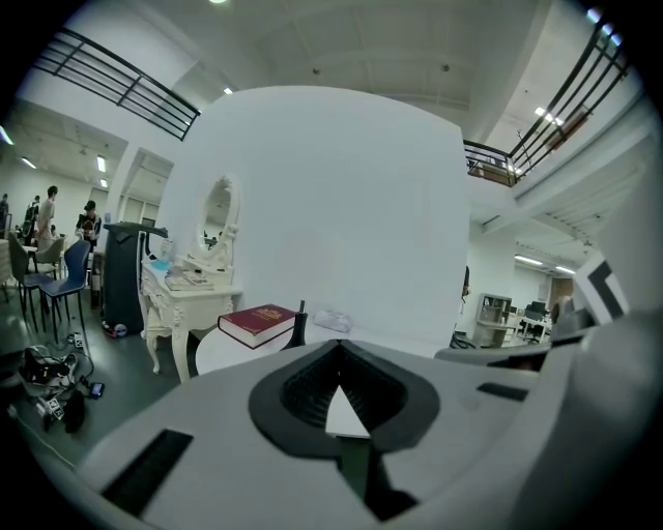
Can you tell how far pixel <260, 210> is from the camera (inches)? Roughly 38.2 inches from the viewpoint.
how far apart pixel <470, 337> and pixel <198, 247>
Answer in inches. approx 191.9 inches
I need to know which is nearer the camera, pixel <470, 337> or pixel <415, 276>. That would be pixel <415, 276>.
Need depth of pixel <361, 184> from the camera. Answer in inches. Roughly 31.0 inches.
Find the distance between pixel <347, 207> and the camera. Answer in inches. 31.4 inches from the camera.
Say how far pixel <415, 276> is from pixel <347, 207>. Answer in inches. ~19.2 inches
Depth estimate for pixel <211, 237>, please. Answer in inches. 47.0 inches, roughly.
